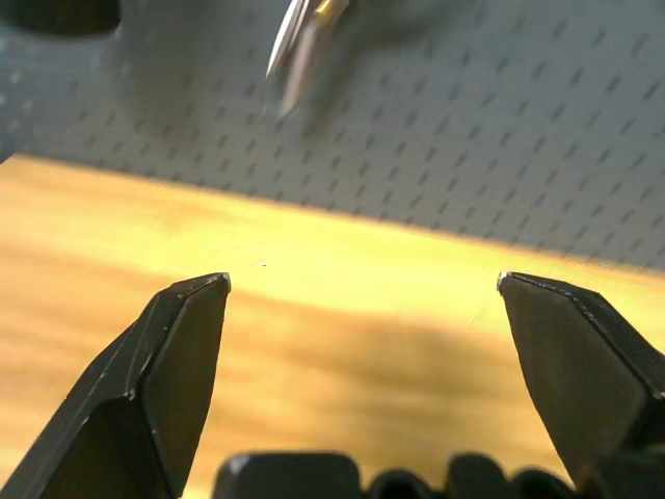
The surface at <162, 180> appears at a camera distance of 37 cm.
Measured point to point, the surface at <140, 348> and the surface at <290, 428> are 16 cm apart.
The surface at <290, 428> sits 21 cm from the camera.
In camera coordinates, the surface at <548, 390> has a depth of 9 cm.
Straight-line distance, the surface at <162, 180> to the surface at <16, 128>: 14 cm.
From where the picture was taken, the surface at <16, 128> is about 36 cm away.
The surface at <280, 150> is at a depth of 33 cm.
The camera sees the surface at <140, 348> at a depth of 7 cm.
